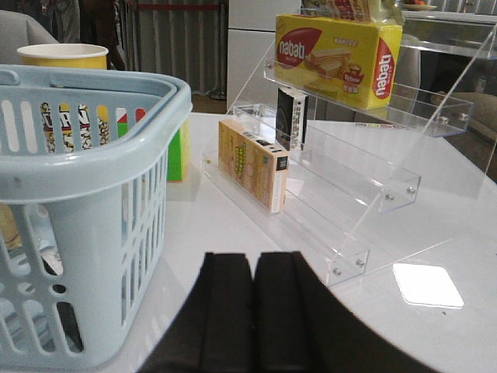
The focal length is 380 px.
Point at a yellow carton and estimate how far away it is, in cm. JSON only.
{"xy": [342, 60], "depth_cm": 46.0}
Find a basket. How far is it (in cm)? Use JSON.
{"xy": [87, 209], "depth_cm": 20.8}
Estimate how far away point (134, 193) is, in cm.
26.8
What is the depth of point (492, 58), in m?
0.361
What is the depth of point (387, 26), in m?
0.412
